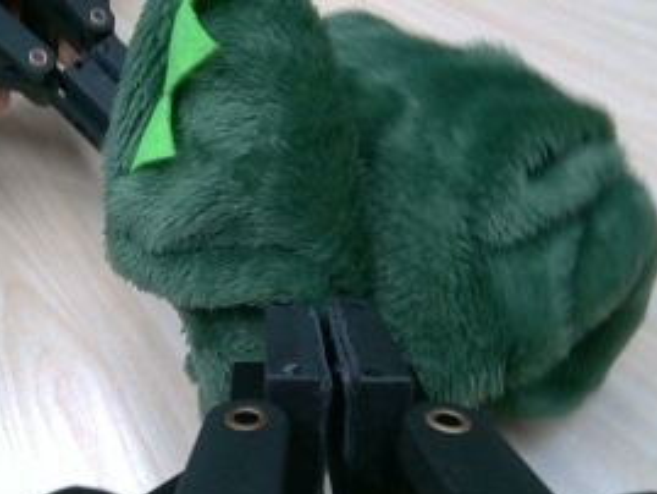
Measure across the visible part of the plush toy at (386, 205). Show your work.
Physical size: about 12.5 cm
Endpoints: (107, 201), (652, 210)
Size in pixels = sqrt((652 - 107)^2 + (210 - 201)^2) = 545 px
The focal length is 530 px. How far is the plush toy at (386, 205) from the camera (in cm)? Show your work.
Distance = focal length * physical size / size in pixels = 530 * 12.5 / 545 = 12.2 cm
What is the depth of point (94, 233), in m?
0.213
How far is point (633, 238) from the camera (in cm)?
11.8
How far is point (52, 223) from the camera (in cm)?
22.1
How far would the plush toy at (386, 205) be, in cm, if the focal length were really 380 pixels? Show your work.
Distance = focal length * physical size / size in pixels = 380 * 12.5 / 545 = 8.7 cm
